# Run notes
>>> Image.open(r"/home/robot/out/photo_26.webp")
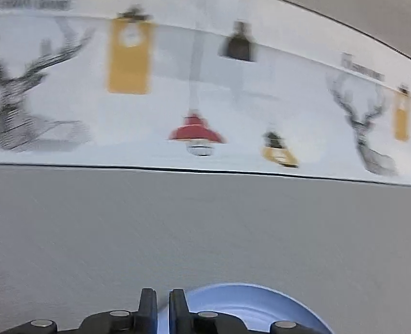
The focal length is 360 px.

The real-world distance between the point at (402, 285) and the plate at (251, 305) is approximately 267 mm.
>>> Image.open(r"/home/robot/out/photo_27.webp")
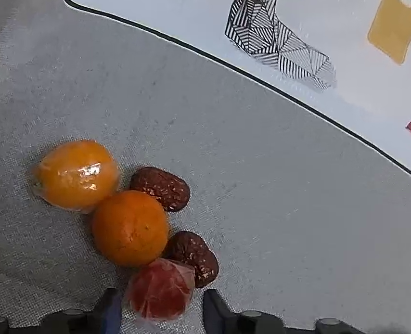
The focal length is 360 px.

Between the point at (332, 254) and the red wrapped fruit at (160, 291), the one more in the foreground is the red wrapped fruit at (160, 291).
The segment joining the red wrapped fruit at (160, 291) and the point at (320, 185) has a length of 169 mm.
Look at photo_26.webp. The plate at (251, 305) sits 312 mm from the camera.
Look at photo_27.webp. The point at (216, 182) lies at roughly 234 mm from the camera.
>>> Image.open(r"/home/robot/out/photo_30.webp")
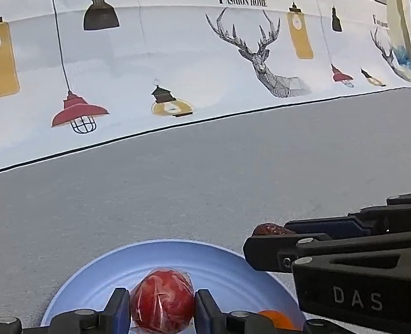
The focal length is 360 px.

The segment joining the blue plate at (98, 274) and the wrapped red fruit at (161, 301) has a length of 140 mm.
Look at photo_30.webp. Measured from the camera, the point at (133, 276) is 277 mm away.
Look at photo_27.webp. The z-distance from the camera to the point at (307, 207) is 261 mm.
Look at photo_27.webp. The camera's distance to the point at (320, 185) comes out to 277 mm.
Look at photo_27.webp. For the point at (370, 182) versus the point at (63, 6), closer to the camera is the point at (63, 6).
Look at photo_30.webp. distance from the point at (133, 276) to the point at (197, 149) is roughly 224 mm
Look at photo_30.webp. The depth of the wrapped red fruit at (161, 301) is 141 mm.
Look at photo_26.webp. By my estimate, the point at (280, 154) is 565 mm from the camera.
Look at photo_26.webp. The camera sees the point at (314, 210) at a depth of 491 mm.
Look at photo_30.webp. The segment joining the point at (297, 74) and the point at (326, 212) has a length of 413 mm.
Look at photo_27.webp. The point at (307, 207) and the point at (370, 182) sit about 94 mm from each other.
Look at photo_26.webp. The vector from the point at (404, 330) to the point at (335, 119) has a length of 410 mm.
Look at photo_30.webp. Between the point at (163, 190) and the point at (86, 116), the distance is 169 mm.
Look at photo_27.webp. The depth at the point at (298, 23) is 341 mm.
